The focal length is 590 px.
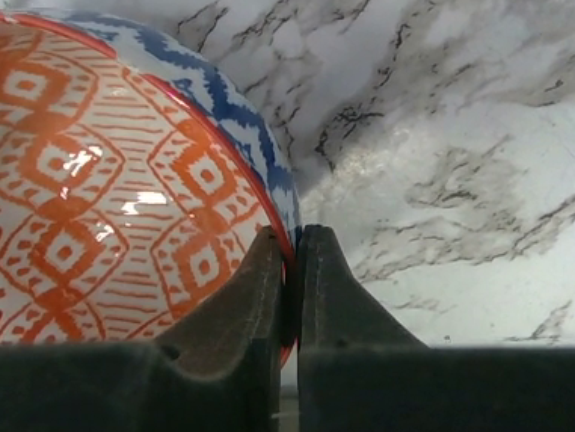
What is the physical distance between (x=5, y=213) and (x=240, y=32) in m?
0.090

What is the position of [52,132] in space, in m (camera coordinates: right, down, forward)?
(-0.070, -0.025, 0.180)

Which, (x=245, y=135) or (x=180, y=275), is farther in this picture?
(x=180, y=275)

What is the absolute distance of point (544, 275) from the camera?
18.5 centimetres

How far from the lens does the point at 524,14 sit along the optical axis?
14.4 centimetres

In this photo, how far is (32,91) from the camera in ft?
0.548

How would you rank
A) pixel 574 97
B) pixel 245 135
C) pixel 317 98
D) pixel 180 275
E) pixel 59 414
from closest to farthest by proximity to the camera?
1. pixel 59 414
2. pixel 245 135
3. pixel 574 97
4. pixel 317 98
5. pixel 180 275

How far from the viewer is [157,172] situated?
0.189 metres

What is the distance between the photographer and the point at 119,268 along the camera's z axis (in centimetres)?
19.5

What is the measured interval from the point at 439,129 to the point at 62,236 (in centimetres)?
12.1

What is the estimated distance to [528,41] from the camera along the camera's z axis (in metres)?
0.148

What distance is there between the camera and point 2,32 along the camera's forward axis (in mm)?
139

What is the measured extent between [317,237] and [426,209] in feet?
0.202

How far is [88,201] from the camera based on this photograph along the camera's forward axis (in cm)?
19.3

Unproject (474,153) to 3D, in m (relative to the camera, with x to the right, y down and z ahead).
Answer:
(0.055, -0.018, 0.169)

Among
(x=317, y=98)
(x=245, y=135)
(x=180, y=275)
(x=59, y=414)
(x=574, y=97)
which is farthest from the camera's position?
(x=180, y=275)

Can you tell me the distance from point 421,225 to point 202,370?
0.130 m

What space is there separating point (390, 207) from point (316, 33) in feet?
0.194

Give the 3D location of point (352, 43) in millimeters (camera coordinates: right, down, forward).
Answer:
(18, -48, 160)

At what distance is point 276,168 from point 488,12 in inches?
2.75

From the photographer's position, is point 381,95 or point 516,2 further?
point 381,95

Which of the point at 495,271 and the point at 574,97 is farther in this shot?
the point at 495,271

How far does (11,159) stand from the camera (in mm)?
179
